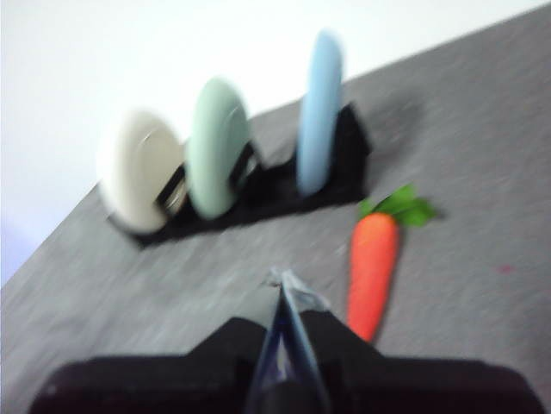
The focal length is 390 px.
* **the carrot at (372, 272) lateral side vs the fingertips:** Right.
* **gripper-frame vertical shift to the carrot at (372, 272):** 10.8 cm down.
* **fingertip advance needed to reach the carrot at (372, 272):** 18.5 cm.
